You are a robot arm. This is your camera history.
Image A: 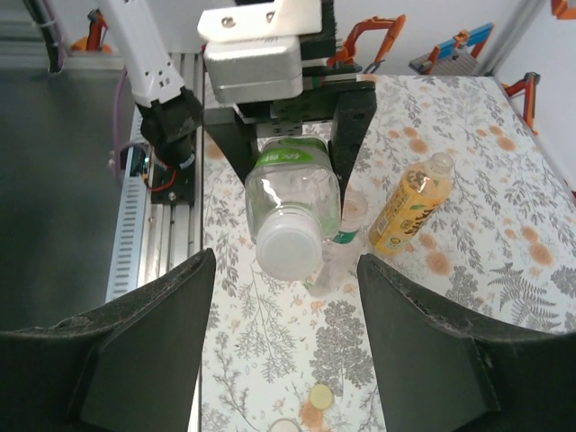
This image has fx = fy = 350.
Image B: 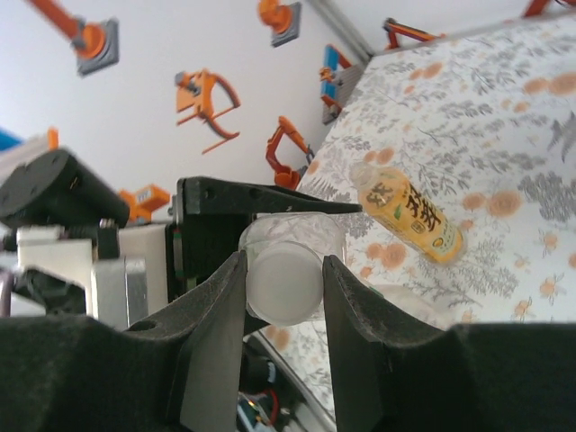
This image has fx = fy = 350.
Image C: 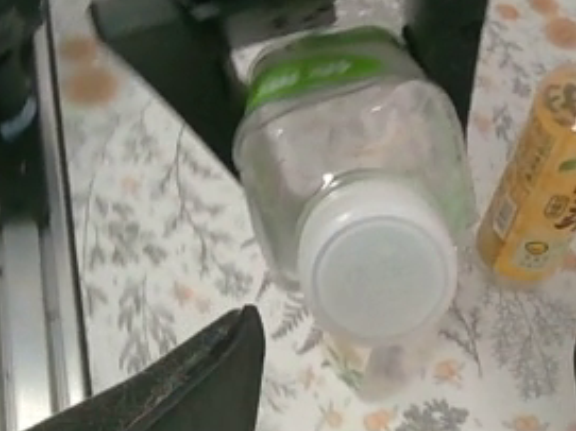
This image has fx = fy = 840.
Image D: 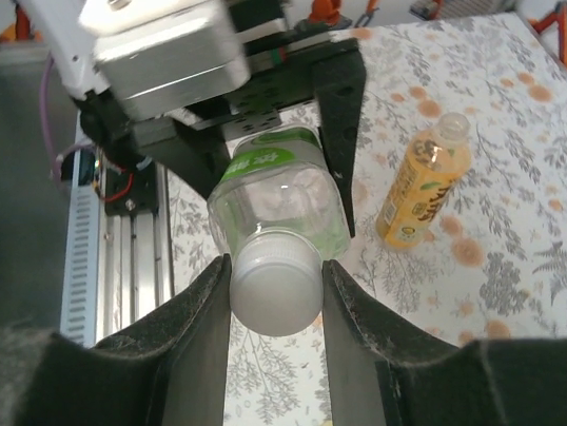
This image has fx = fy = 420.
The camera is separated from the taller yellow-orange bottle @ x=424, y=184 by 41 cm.
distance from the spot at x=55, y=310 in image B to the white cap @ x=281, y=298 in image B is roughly 18 cm
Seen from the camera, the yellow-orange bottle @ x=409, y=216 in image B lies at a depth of 41 cm.
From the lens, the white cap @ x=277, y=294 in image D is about 14 cm away.
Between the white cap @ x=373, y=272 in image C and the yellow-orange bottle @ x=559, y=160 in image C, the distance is 32 cm.
